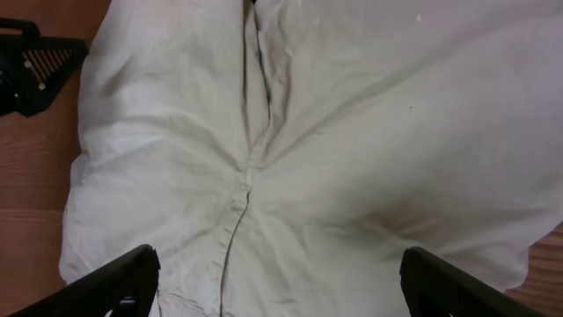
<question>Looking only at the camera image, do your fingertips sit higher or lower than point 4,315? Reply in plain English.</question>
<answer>In the camera image, the fingertips appear higher than point 4,315.</answer>
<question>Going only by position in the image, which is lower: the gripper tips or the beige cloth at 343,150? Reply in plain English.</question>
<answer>In the image, the gripper tips appear lower than the beige cloth at 343,150.</answer>
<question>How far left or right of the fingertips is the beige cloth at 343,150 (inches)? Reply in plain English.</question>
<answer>Lining my fingers up with the beige cloth at 343,150 takes a sideways move of 2.3 inches to the right.</answer>
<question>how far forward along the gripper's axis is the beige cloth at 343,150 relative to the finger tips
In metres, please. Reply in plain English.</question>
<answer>Along the gripper's pointing direction, the beige cloth at 343,150 lies ahead of the fingertips by 0.175 metres.</answer>
